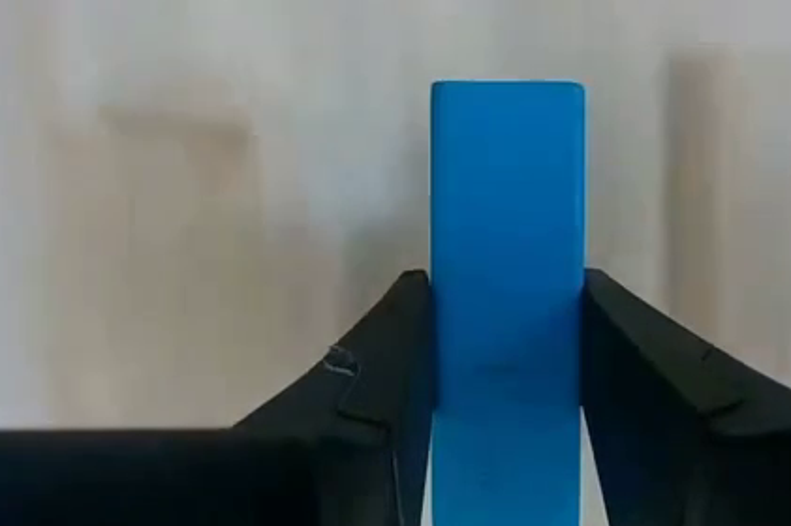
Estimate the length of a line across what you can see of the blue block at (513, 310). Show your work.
True size ≈ 2.1 cm
Edges: (434, 310), (579, 310)
Size in the image = 579 - 434 = 145 px
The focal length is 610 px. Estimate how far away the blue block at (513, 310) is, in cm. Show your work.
Depth = focal length × true size / size in the image = 610 × 2.1 / 145 = 8.8 cm
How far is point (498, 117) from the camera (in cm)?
9.1
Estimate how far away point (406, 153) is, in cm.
13.5
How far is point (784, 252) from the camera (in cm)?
13.6
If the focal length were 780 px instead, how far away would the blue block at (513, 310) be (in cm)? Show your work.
Depth = focal length × true size / size in the image = 780 × 2.1 / 145 = 11.3 cm
